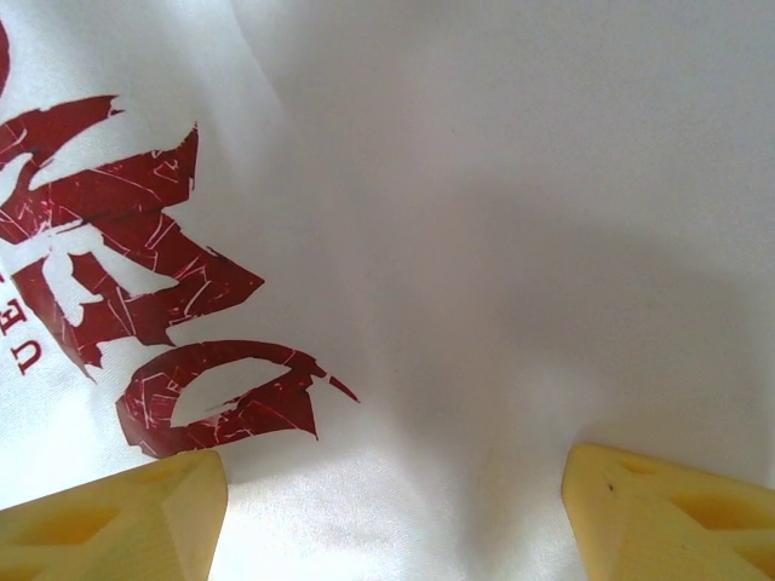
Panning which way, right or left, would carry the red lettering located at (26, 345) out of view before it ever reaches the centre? right
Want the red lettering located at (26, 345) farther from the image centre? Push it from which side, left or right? right
